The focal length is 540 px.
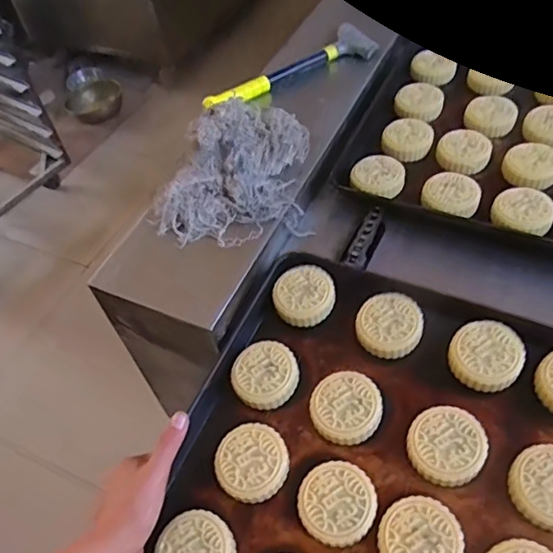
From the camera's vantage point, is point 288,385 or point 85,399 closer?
point 288,385

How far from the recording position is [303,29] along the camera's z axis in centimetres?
101.7

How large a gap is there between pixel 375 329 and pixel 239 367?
0.154 metres

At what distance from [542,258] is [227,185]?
0.400 m

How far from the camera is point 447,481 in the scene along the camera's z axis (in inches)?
19.63

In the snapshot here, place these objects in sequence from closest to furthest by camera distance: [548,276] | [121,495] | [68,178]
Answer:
[121,495]
[548,276]
[68,178]

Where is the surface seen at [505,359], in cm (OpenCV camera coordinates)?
(23.2, 8.5, 55.0)

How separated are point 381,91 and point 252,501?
63.2 cm

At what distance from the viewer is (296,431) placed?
562 millimetres

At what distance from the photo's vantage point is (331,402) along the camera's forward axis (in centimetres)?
55.0

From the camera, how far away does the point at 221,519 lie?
50.5 centimetres

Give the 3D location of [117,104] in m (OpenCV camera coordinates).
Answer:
(-0.730, -0.790, 2.489)

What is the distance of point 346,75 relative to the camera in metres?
0.895

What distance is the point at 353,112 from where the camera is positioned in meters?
0.819

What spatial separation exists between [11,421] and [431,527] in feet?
4.641

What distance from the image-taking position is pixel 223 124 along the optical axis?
0.724m

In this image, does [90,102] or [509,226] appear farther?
[90,102]

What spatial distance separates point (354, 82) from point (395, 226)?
30.0 centimetres

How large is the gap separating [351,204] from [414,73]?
0.960ft

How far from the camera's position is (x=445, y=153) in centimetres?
75.0

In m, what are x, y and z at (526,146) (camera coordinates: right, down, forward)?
(0.342, -0.178, 0.741)

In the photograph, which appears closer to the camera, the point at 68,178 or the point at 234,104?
the point at 234,104

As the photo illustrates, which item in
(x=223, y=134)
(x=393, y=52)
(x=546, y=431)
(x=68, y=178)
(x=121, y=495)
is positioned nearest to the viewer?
(x=121, y=495)
